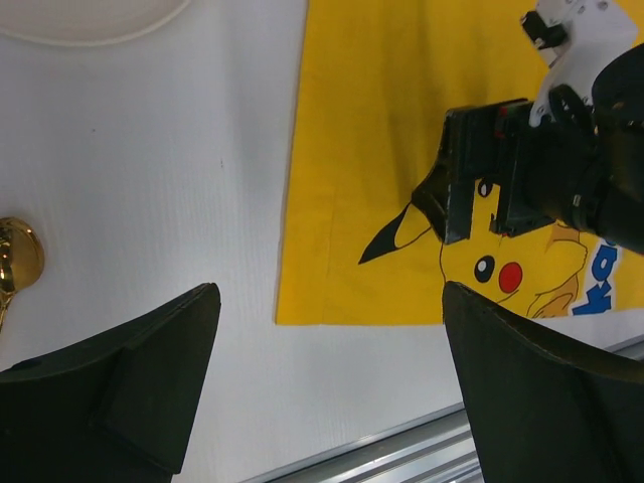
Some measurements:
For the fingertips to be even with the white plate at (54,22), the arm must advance 17.8 cm.
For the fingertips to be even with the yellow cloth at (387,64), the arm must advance 25.0 cm.
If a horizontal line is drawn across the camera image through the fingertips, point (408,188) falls above it.
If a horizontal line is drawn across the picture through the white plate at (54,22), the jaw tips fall below it.
